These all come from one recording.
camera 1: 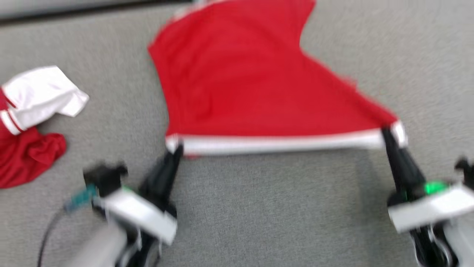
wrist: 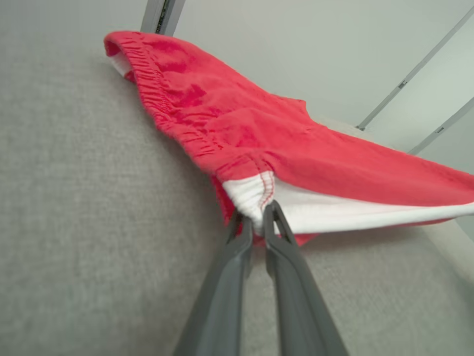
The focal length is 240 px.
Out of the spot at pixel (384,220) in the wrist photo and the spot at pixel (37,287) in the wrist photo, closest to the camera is the spot at pixel (37,287) in the wrist photo.
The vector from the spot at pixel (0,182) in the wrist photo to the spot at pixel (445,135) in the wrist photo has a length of 141.9 centimeters.
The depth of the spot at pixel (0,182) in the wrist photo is 9.8 centimeters.
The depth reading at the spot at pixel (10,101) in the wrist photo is 12.6 centimeters.
